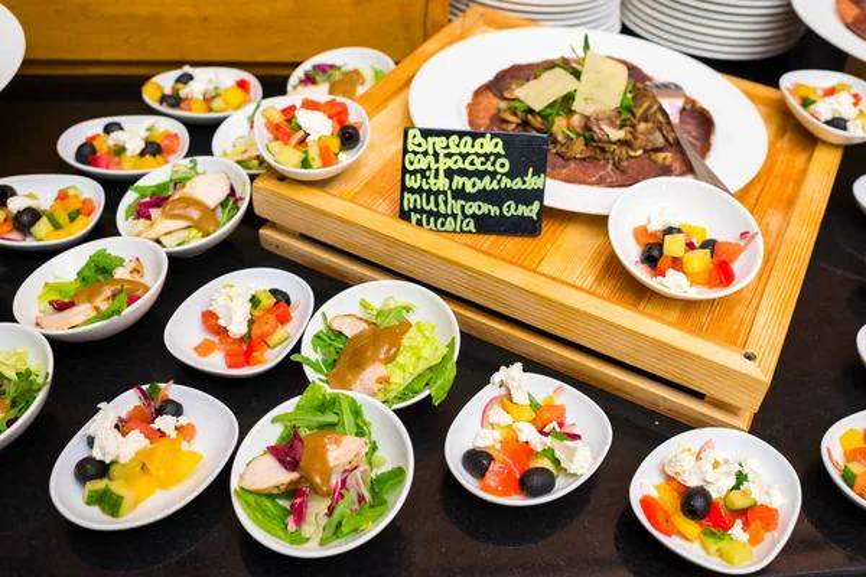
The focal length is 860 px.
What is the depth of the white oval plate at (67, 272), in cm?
73.8
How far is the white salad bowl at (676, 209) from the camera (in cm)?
76.4
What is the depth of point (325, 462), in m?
0.600
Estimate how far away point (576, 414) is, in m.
0.637
